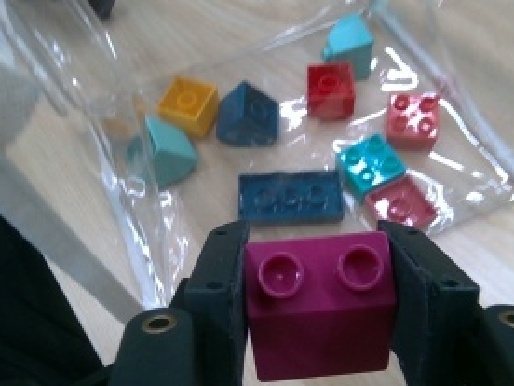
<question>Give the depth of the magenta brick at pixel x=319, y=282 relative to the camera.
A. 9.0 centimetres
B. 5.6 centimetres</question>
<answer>A</answer>
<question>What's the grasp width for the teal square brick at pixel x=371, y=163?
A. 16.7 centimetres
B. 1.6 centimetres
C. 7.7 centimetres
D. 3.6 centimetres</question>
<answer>D</answer>
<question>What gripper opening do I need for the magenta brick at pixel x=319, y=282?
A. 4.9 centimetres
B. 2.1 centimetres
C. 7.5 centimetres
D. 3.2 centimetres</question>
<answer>D</answer>
